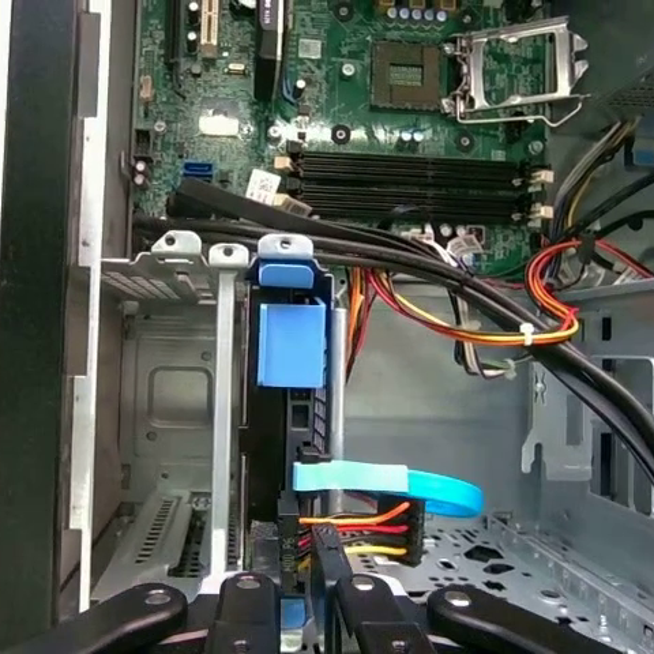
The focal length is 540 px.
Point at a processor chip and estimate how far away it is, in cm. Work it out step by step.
Pixel: (406, 75)
Edge pixels: (372, 74), (439, 77)
Size in pixels = √((439 − 372)² + (77 − 74)²) = 67 px
Actual size ≈ 4.0 cm
Depth = focal length × actual size ÷ size in pixels = 540 × 4.0 ÷ 67 = 32.2 cm
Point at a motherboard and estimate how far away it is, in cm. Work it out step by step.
Pixel: (324, 94)
Edge pixels: (135, 136), (544, 136)
Size in pixels = 544 − 135 = 409 px
Actual size ≈ 24.2 cm
Depth = focal length × actual size ÷ size in pixels = 540 × 24.2 ÷ 409 = 32.0 cm
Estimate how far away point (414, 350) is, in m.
0.33
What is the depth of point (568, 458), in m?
0.28
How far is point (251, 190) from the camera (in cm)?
24.5
